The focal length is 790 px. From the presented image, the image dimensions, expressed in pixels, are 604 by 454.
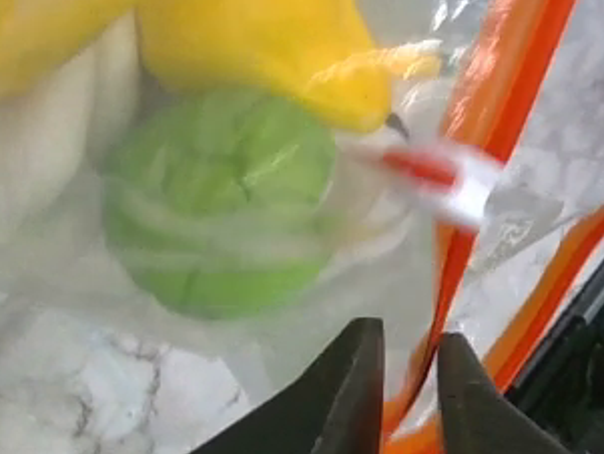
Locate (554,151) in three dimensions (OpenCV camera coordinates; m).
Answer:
(0.192, -0.058, 0.579)

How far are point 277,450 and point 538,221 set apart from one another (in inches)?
20.34

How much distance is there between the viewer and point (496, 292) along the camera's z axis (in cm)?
54.2

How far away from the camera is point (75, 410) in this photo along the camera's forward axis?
13.89 inches

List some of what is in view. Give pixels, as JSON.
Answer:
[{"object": "green fruit", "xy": [213, 199]}]

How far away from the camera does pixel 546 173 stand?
1.879 ft

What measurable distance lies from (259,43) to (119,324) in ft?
0.515

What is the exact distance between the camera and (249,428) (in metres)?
0.095

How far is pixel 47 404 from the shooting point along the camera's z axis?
34.5 cm

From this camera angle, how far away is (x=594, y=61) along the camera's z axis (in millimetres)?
605

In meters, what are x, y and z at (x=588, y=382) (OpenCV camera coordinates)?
(0.235, 0.128, 0.616)

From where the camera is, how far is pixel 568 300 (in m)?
0.609

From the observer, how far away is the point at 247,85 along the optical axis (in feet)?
0.855
